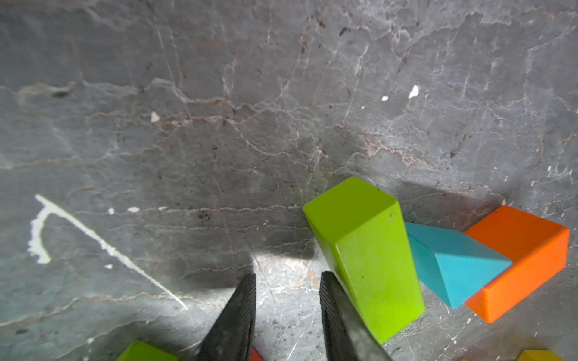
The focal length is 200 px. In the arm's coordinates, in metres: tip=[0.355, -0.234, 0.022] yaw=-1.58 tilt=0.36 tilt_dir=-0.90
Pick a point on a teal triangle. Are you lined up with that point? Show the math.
Teal triangle: pixel (458, 265)
Going straight down, the gripper lands at: (284, 278)
Gap right in the image ≈ 0.070 m
Gap up in the image ≈ 0.015 m
Image right, in the arm's axes = (cos(yaw), sin(yaw)) = (cos(-1.58), sin(-1.58)) = (-0.009, -1.000)
Image up, in the arm's axes = (-sin(yaw), cos(yaw)) = (1.000, -0.009)
Move = gap right · image right + gap up · image up = 0.070 · (-0.009, -1.000) + 0.015 · (1.000, -0.009) = (0.014, -0.070) m
Target = tip + move = (0.355, -0.234) + (0.014, -0.070) = (0.369, -0.304) m
Distance to move = √(0.014² + (-0.070)²) = 0.071 m
Lined up (within 0.02 m)? 0.071 ≥ 0.02, so no
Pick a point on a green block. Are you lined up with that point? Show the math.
Green block: pixel (372, 265)
Going straight down, the gripper lands at: (284, 278)
Gap right in the image ≈ 0.024 m
Gap up in the image ≈ 0.025 m
Image right, in the arm's axes = (cos(yaw), sin(yaw)) = (cos(-1.58), sin(-1.58)) = (-0.009, -1.000)
Image up, in the arm's axes = (-sin(yaw), cos(yaw)) = (1.000, -0.009)
Move = gap right · image right + gap up · image up = 0.024 · (-0.009, -1.000) + 0.025 · (1.000, -0.009) = (0.025, -0.024) m
Target = tip + move = (0.355, -0.234) + (0.025, -0.024) = (0.380, -0.258) m
Distance to move = √(0.025² + (-0.024)²) = 0.035 m
Lined up (within 0.02 m)? 0.035 ≥ 0.02, so no
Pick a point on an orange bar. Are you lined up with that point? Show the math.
Orange bar: pixel (528, 238)
Going straight down, the gripper lands at: (284, 278)
Gap right in the image ≈ 0.126 m
Gap up in the image ≈ 0.016 m
Image right, in the arm's axes = (cos(yaw), sin(yaw)) = (cos(-1.58), sin(-1.58)) = (-0.009, -1.000)
Image up, in the arm's axes = (-sin(yaw), cos(yaw)) = (1.000, -0.009)
Move = gap right · image right + gap up · image up = 0.126 · (-0.009, -1.000) + 0.016 · (1.000, -0.009) = (0.015, -0.126) m
Target = tip + move = (0.355, -0.234) + (0.015, -0.126) = (0.370, -0.360) m
Distance to move = √(0.015² + (-0.126)²) = 0.127 m
Lined up (within 0.02 m)? 0.127 ≥ 0.02, so no
